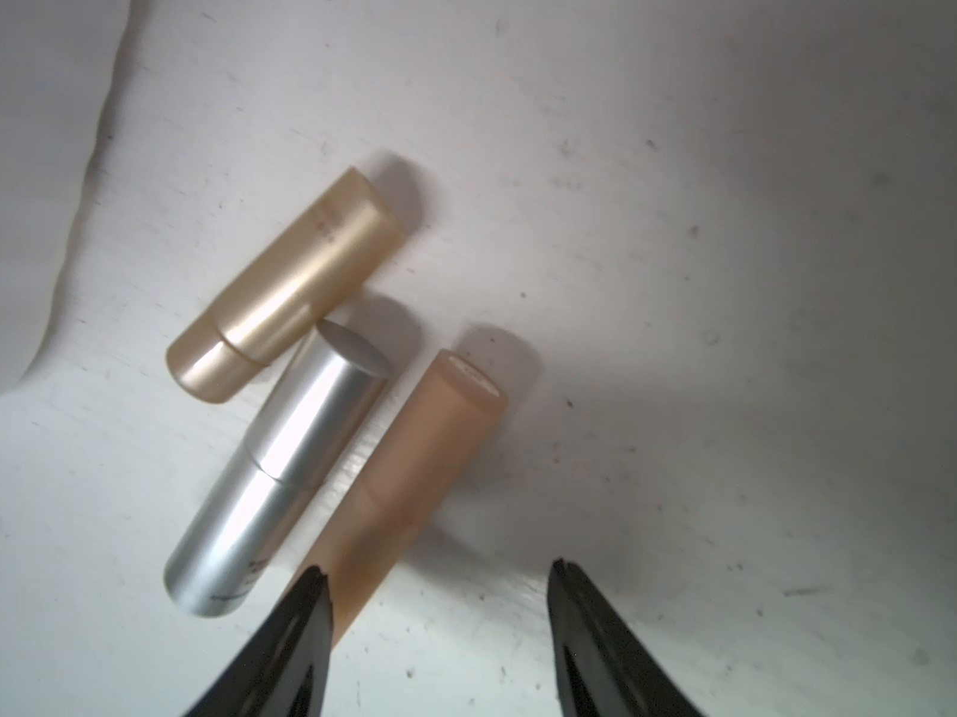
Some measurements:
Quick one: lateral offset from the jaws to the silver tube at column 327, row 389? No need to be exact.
Looks like 1in to the left.

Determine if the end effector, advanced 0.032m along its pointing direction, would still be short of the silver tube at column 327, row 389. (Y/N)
N

